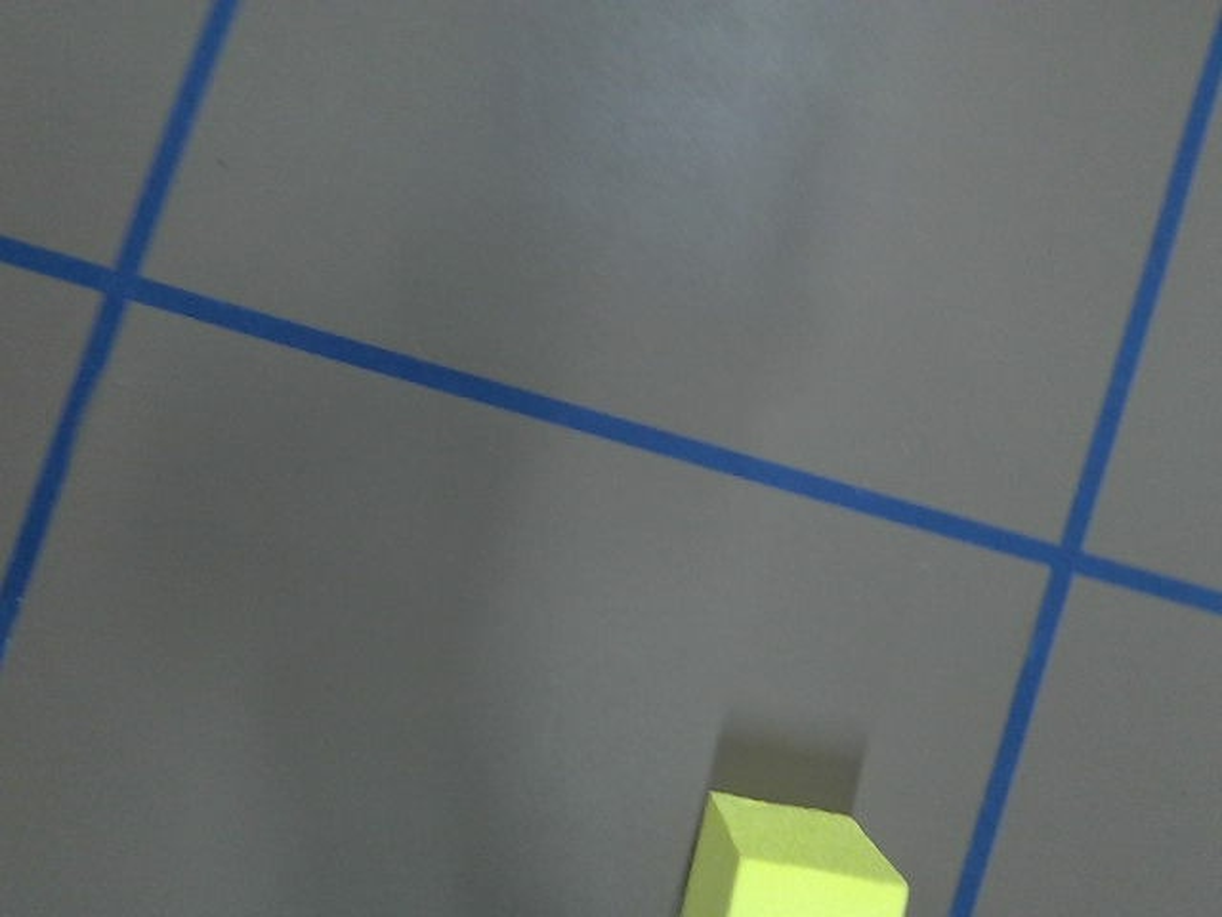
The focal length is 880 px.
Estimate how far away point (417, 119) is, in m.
0.350
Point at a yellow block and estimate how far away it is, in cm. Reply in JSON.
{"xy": [770, 860], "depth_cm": 30.2}
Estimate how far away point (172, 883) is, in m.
0.341
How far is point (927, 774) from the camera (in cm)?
36.7
